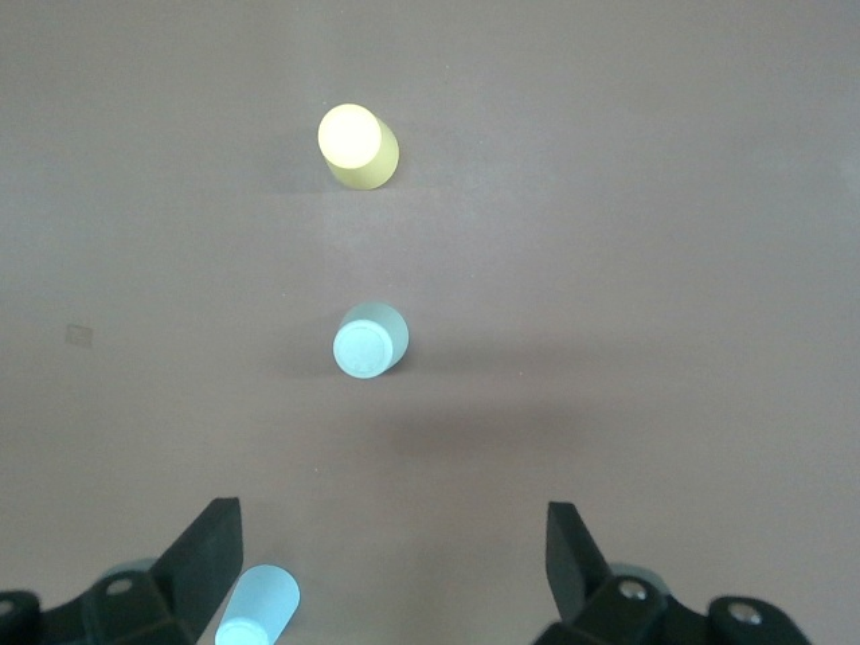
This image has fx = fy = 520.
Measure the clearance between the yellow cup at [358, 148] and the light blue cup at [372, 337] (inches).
about 5 inches
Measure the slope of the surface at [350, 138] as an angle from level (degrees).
about 6 degrees
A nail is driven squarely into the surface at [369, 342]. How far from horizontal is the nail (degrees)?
about 86 degrees
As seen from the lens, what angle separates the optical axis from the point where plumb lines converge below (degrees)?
about 7 degrees
